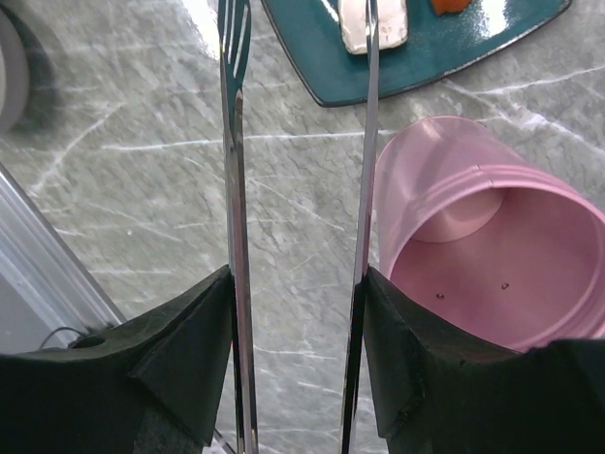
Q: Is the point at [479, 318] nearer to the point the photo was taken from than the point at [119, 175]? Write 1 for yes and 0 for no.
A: 1
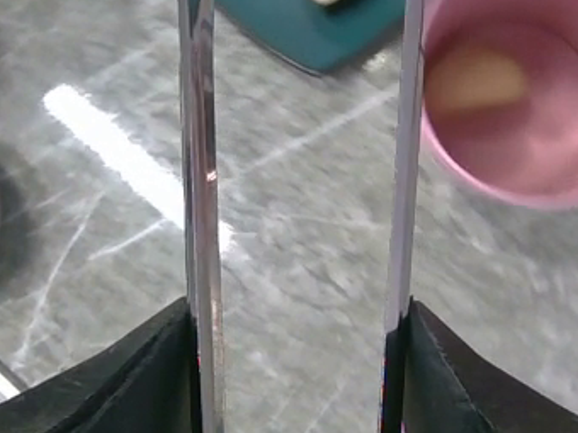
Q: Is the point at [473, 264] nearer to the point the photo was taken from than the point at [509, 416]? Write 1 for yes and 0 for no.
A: 0
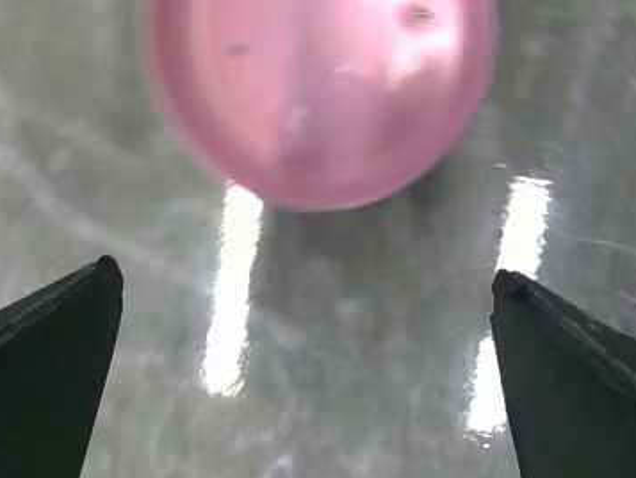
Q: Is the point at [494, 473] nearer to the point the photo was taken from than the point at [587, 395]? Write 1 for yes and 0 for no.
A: 0
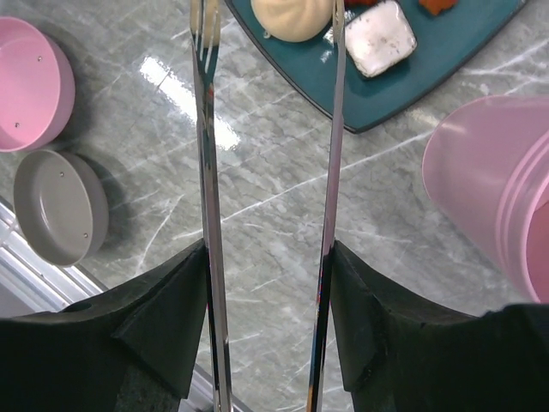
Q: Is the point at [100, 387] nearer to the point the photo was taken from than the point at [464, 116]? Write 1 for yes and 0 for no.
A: 1
